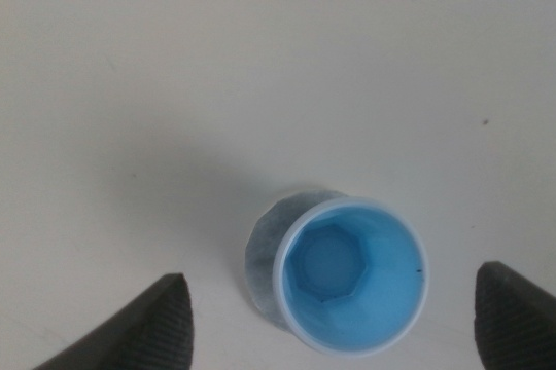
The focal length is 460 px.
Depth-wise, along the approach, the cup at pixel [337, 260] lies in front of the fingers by 14.4cm.
